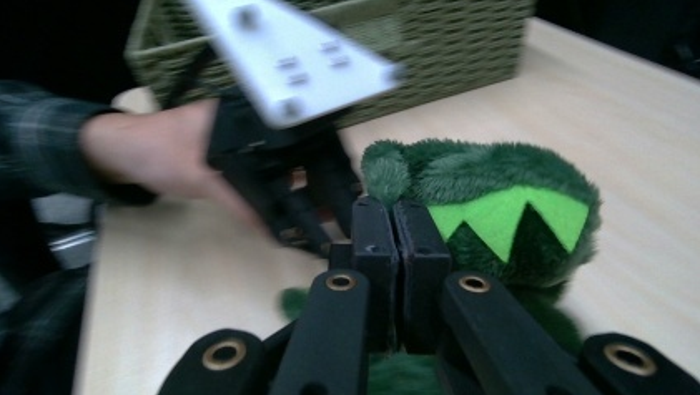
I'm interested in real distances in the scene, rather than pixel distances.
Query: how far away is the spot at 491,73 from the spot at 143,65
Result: Looks like 347 mm.
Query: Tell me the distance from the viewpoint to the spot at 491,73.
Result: Somewhere near 404 mm.
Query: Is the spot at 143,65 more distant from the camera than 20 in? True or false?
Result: false
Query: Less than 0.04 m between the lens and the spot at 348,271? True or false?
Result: false
